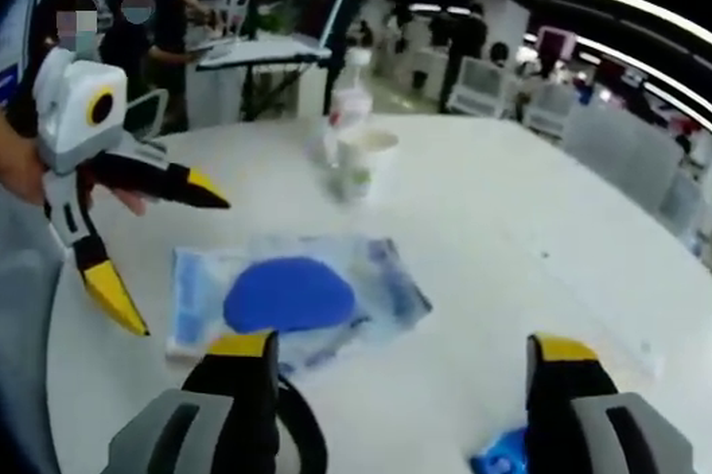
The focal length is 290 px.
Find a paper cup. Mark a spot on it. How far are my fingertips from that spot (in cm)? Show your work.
Where the fingertips would meet: at (421, 327), depth ~ 12.8 cm
Paper cup: at (365, 151), depth ~ 30.8 cm
Ahead = object depth - fingertip depth = 30.8 - 12.8 = 18.0 cm
Right of the fingertips ~ -4.7 cm
Down from the fingertips ~ -12.0 cm
Straight-line distance = sqrt(ahead**2 + right**2 + down**2) = sqrt(18.0**2 + (-4.7)**2 + (-12.0)**2) = 22.1 cm
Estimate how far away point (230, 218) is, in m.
0.284
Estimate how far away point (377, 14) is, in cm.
432.1
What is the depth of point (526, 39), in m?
4.081
